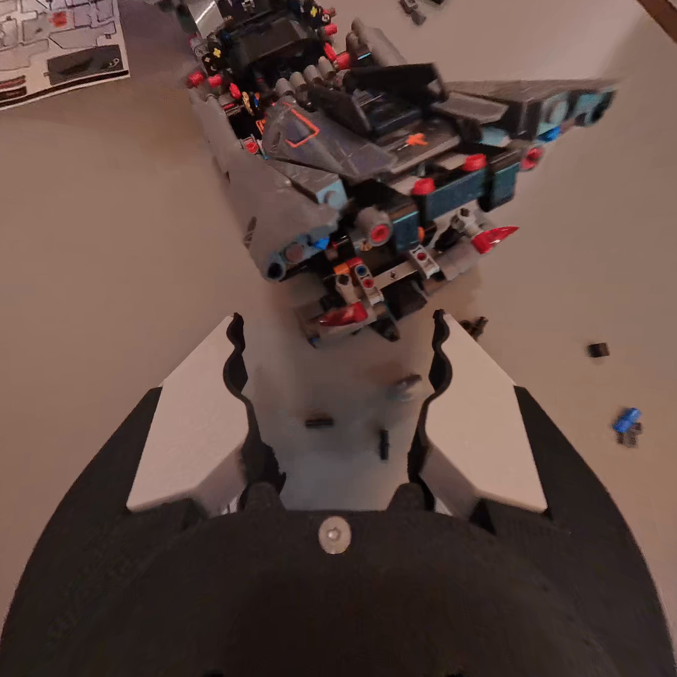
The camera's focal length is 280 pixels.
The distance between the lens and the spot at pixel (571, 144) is 0.196 m.
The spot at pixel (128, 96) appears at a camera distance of 0.216 m.
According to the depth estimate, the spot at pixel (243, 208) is 0.107 m from the camera.
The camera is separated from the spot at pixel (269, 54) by 0.157 m.
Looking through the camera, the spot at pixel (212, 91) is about 0.180 m away.
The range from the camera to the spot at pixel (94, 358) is 0.185 m.
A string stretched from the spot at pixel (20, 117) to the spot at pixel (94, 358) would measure 0.201 m.
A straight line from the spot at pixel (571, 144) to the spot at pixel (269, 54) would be 0.204 m long.
